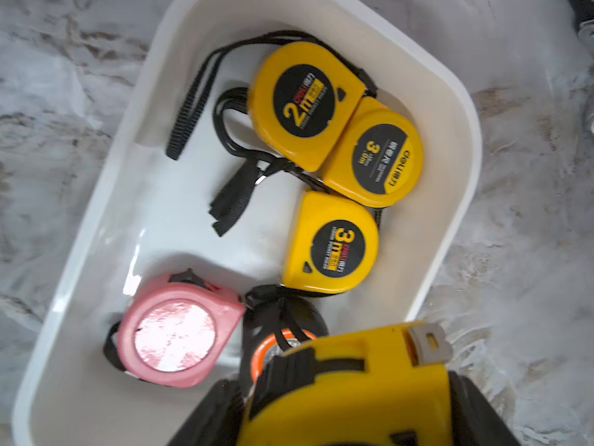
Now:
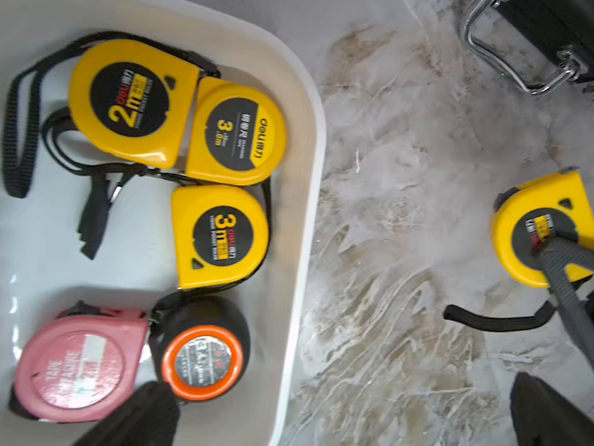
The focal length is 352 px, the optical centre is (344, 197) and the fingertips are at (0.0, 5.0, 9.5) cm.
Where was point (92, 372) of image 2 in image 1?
[185, 341]
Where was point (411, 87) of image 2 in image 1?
[526, 154]
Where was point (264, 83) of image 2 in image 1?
[415, 117]
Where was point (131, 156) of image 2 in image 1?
[286, 152]
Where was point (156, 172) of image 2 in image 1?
[298, 172]
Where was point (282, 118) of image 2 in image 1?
[422, 154]
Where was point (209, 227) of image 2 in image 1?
[328, 237]
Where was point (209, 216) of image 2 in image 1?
[332, 226]
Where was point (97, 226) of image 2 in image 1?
[236, 207]
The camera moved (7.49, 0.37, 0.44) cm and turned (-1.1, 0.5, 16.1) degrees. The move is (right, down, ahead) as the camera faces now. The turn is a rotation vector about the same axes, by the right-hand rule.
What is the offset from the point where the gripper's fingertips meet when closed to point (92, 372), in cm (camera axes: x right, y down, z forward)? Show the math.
In image 1: (185, 341)
Lens distortion: small
Without the rotation = (185, 341) rotated by (1.1, -0.5, -16.1) degrees = (228, 372)
Parallax in x = 228 - 92 = 136 px
Pixels from centre = 228 - 344 = -116 px
Depth = (focal length * move right - pixels from centre * move ahead) / parallax = (352 * 7.49 - (-116) * 0.44) / 136 = (2636.48 - (-51.04)) / 136 = 2687.52 / 136 = 19.8 cm
Right of the camera ≈ -14.2 cm
Down from the camera ≈ 9.2 cm
From the fingertips = (right, down, depth) - fingertips = (-14.2, 9.2, 19.8) - (0.0, 5.0, 9.5) = (-14.2, 4.2, 10.3) cm
Between the fingers? no
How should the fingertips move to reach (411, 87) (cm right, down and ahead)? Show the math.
In image 1: (526, 154)
Lens distortion: small
Without the rotation = (526, 154) rotated by (1.1, -0.5, -16.1) degrees = (503, 99)
Parallax in x = 503 - 411 = 92 px
Pixels from centre = 503 - 344 = 159 px
Depth = (focal length * move right - pixels from centre * move ahead) / parallax = (352 * 7.49 - 159 * 0.44) / 92 = (2636.48 - 69.96) / 92 = 2566.52 / 92 = 27.9 cm
Right of the camera ≈ 5.3 cm
Down from the camera ≈ -8.1 cm
From the fingertips = (right, down, depth) - fingertips = (5.3, -8.1, 27.9) - (0.0, 5.0, 9.5) = (5.3, -13.1, 18.4) cm
Between the fingers? no
